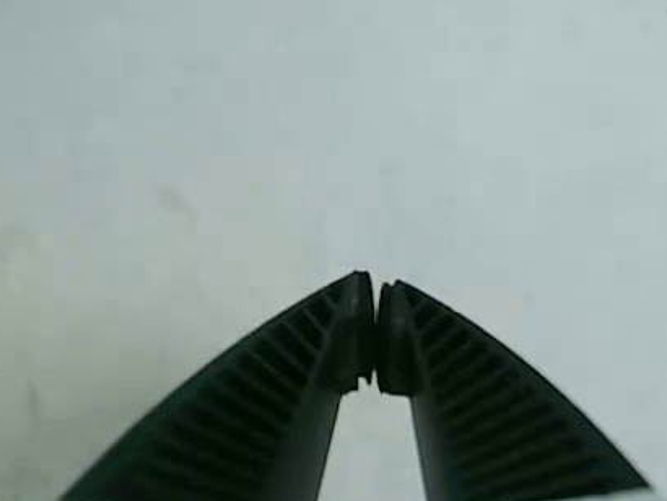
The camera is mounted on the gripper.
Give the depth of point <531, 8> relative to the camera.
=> Somewhere near 28.6 cm.
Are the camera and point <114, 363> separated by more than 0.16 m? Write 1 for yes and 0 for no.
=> 1
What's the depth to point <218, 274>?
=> Somewhere near 27.1 cm.
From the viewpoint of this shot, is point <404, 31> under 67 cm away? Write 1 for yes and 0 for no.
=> 1
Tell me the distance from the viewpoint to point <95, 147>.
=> I'd say 29.8 cm.
